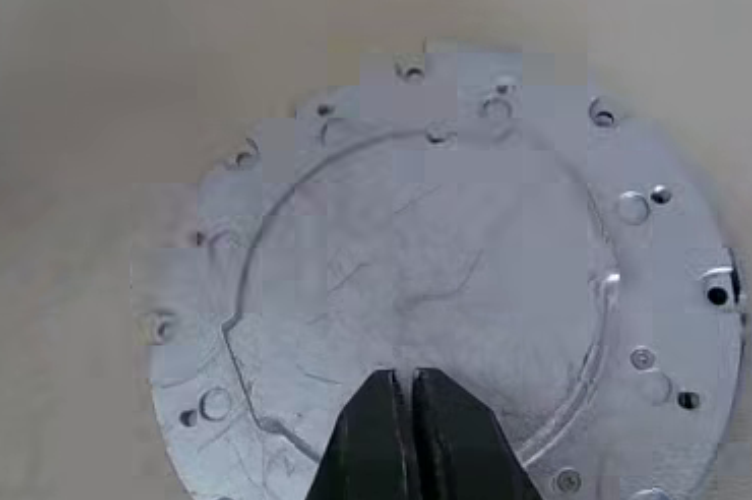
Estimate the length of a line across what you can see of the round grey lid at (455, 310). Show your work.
Real size: about 8.5 cm
Edges: (157, 308), (742, 312)
Size in pixels = sqrt((742 - 157)^2 + (312 - 308)^2) = 585 px
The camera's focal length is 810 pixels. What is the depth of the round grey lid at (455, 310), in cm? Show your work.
Distance = focal length * real size / size in pixels = 810 * 8.5 / 585 = 11.8 cm
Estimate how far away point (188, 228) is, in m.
0.132
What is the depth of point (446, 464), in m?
0.075
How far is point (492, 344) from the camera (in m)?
0.109
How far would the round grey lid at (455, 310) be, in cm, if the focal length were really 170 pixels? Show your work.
Distance = focal length * real size / size in pixels = 170 * 8.5 / 585 = 2.5 cm
